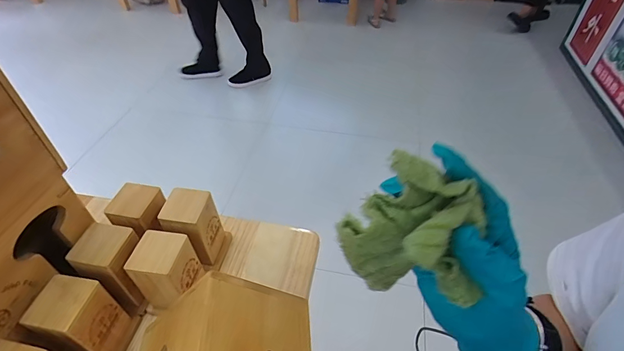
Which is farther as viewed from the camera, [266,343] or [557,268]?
[557,268]

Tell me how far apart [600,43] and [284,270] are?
223.7cm

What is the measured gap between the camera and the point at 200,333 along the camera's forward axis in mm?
206

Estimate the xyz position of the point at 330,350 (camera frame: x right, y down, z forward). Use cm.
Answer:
(4.6, 43.8, 87.0)

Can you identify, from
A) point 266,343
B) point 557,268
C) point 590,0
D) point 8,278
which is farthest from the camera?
point 590,0

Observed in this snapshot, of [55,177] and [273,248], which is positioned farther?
[273,248]

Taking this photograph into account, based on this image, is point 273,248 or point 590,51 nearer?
point 273,248

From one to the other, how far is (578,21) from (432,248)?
2409 millimetres

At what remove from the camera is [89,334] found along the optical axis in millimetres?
293

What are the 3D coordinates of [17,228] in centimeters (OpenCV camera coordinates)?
(-23.3, 4.2, 27.5)

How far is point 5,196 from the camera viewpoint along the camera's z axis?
25.9cm

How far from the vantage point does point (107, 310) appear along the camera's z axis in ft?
1.017

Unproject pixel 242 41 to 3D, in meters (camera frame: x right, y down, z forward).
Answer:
(-0.397, -0.761, 1.970)

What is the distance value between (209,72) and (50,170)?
198.2 centimetres

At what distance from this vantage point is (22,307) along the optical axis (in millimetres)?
285

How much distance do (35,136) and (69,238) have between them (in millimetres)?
104

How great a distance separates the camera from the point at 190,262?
13.41 inches

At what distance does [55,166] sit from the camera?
0.960 feet

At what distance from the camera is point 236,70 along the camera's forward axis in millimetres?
2152

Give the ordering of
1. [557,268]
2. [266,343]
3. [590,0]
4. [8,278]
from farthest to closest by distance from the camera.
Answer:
[590,0] > [557,268] > [8,278] > [266,343]

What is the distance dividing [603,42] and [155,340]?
93.68 inches

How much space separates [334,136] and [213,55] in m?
0.926

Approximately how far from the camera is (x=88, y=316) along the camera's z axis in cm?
28.9
